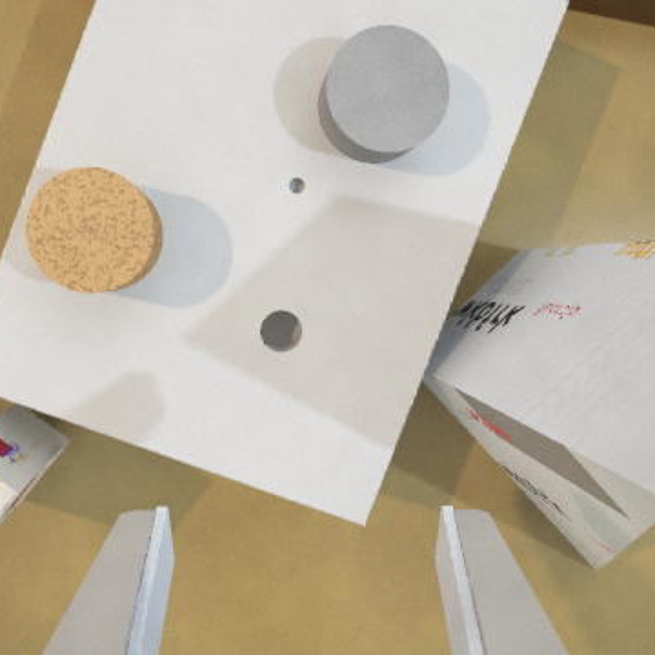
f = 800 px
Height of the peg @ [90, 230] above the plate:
2.3 centimeters
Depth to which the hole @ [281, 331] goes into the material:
1.2 centimeters
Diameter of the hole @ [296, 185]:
0.4 centimeters
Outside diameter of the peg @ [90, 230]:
2.8 centimeters
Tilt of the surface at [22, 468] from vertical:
0°
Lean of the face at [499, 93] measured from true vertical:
90°
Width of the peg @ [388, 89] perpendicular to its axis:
2.9 centimeters
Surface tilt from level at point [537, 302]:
90°
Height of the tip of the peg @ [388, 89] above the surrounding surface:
2.0 centimeters
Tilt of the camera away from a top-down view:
8°
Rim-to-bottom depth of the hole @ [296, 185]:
0.4 centimeters
